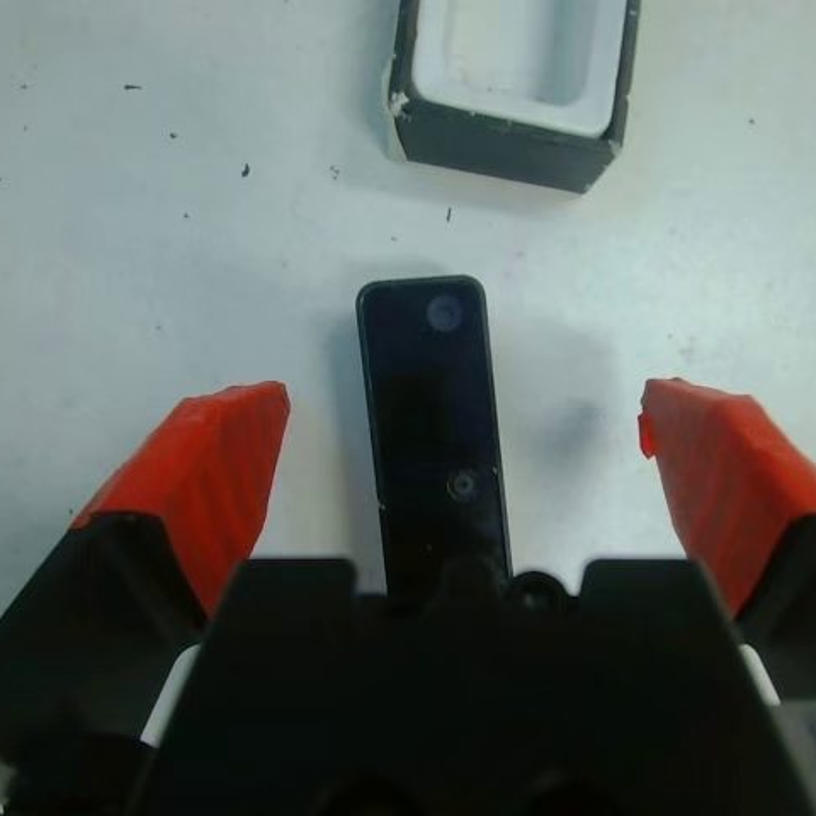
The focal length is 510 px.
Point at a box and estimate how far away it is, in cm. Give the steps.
Pixel: (497, 143)
Opposite edges: (385, 68), (627, 100)
Apparent size = √((627 - 385)² + (100 - 68)²) = 244 px
True size ≈ 4.8 cm
Depth = focal length · true size / apparent size = 510 · 4.8 / 244 = 10.0 cm
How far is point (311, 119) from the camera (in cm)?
11.6
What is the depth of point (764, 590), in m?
0.078
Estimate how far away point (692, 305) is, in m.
0.125
